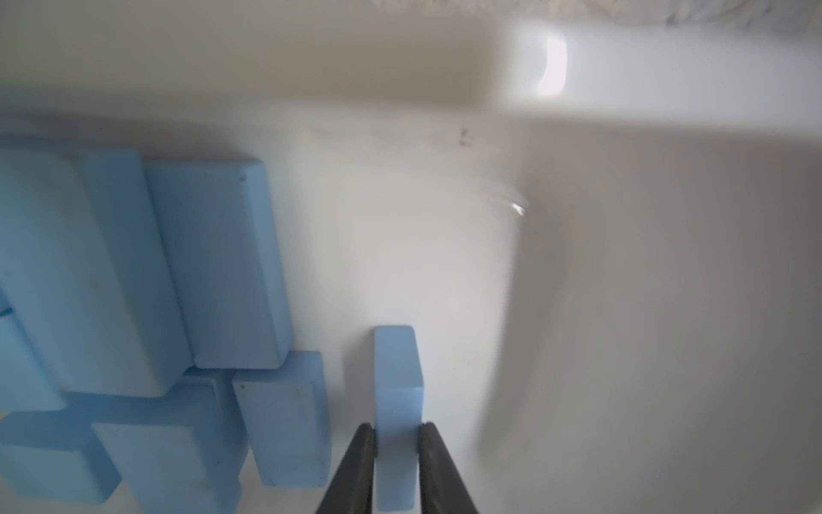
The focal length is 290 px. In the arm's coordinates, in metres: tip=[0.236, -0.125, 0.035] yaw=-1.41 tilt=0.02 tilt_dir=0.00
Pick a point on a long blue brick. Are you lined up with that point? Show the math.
Long blue brick: pixel (212, 198)
Going straight down, the gripper lands at: (399, 432)
Offset right in the image ≈ -0.047 m
Offset up in the image ≈ 0.070 m
Image right, in the arm's axes = (cos(yaw), sin(yaw)) = (cos(-1.41), sin(-1.41)) = (0.160, -0.987)
Image up, in the arm's axes = (-sin(yaw), cos(yaw)) = (0.987, 0.160)
Move = offset right · image right + offset up · image up = -0.047 · (0.160, -0.987) + 0.070 · (0.987, 0.160) = (0.062, 0.058) m
New position = tip + move = (0.236, -0.125) + (0.062, 0.058) = (0.298, -0.067) m
Length of the move = √(0.062² + 0.058²) = 0.085 m
Lined up (within 0.02 m)? 0.085 ≥ 0.02, so no
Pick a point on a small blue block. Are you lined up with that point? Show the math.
Small blue block: pixel (398, 372)
Going straight down, the gripper lands at: (399, 432)
Offset right in the image ≈ 0.000 m
Offset up in the image ≈ 0.023 m
Image right, in the arm's axes = (cos(yaw), sin(yaw)) = (cos(-1.41), sin(-1.41)) = (0.160, -0.987)
Image up, in the arm's axes = (-sin(yaw), cos(yaw)) = (0.987, 0.160)
Move = offset right · image right + offset up · image up = 0.000 · (0.160, -0.987) + 0.023 · (0.987, 0.160) = (0.023, 0.004) m
New position = tip + move = (0.236, -0.125) + (0.023, 0.004) = (0.259, -0.121) m
Length of the move = √(0.023² + 0.004²) = 0.023 m
Lined up (within 0.02 m)? 0.023 ≥ 0.02, so no
